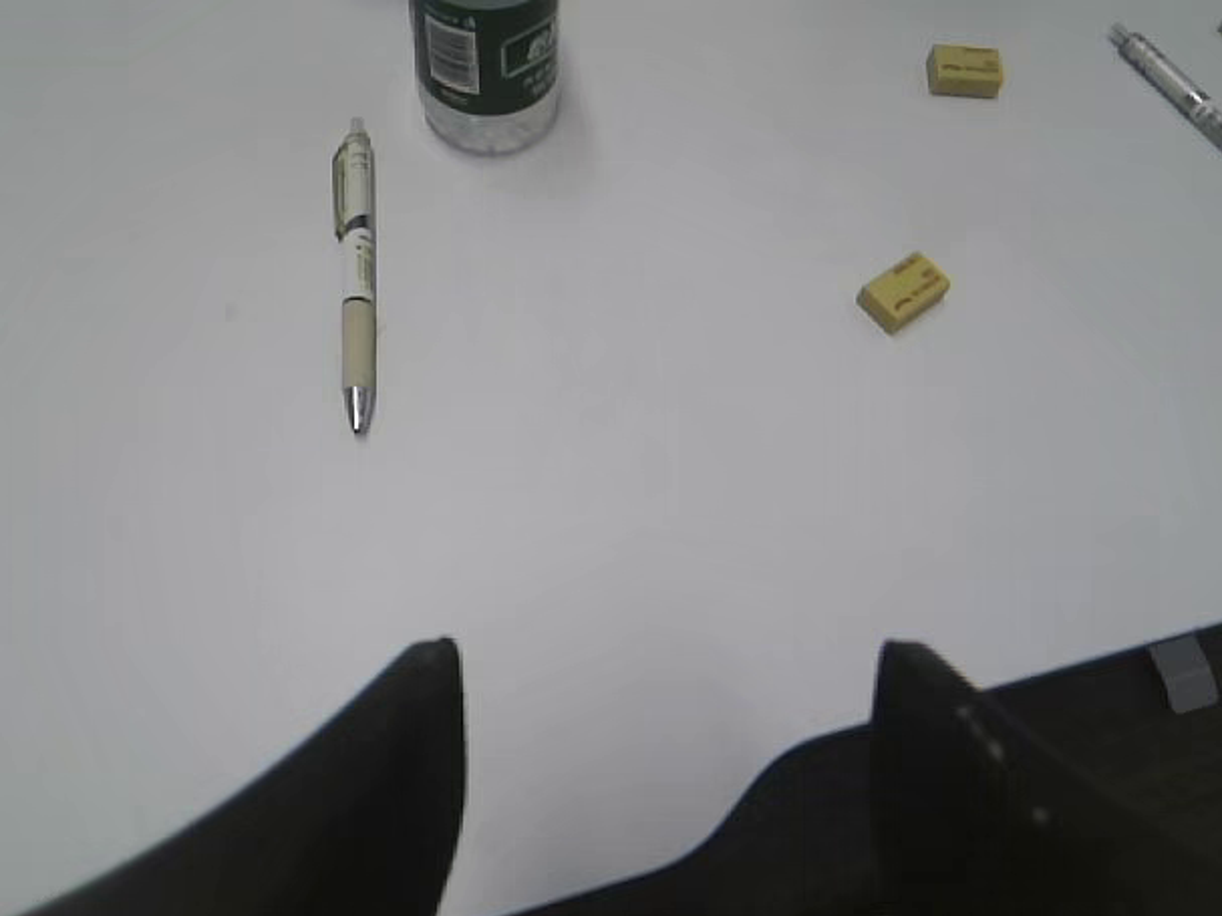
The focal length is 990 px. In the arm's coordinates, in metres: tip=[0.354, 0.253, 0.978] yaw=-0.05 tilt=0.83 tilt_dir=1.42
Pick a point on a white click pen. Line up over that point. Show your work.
White click pen: at (353, 280)
Spot straight below the gripper: (578, 857)
Error right in the image ≈ -0.094 m
Error up in the image ≈ 0.204 m
Image right, in the arm's axes = (cos(yaw), sin(yaw)) = (cos(-0.05), sin(-0.05)) = (0.999, -0.050)
Image up, in the arm's axes = (-sin(yaw), cos(yaw)) = (0.050, 0.999)
Move = error right · image right + error up · image up = -0.094 · (0.999, -0.050) + 0.204 · (0.050, 0.999) = (-0.084, 0.208) m
New position = tip + move = (0.354, 0.253) + (-0.084, 0.208) = (0.270, 0.461) m
Length of the move = √((-0.084)² + 0.208²) = 0.224 m
Lined up before moving (within 0.02 m)? 0.224 ≥ 0.02, so no
